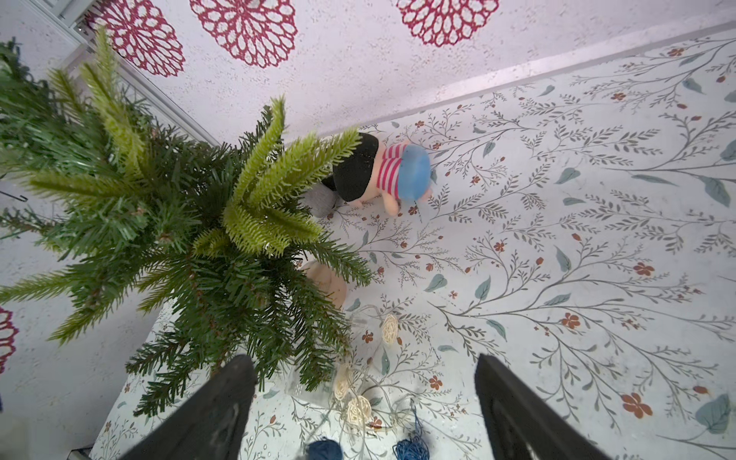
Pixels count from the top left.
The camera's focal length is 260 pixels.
TCP lateral offset to the plush doll at (x=382, y=171):
2.5cm right
required TCP move to reach the branches at (x=191, y=222):
13.1cm left / 0.4cm up / 10.8cm forward
forward reach from the jaw tips to the plush doll at (x=382, y=171):
34.9cm
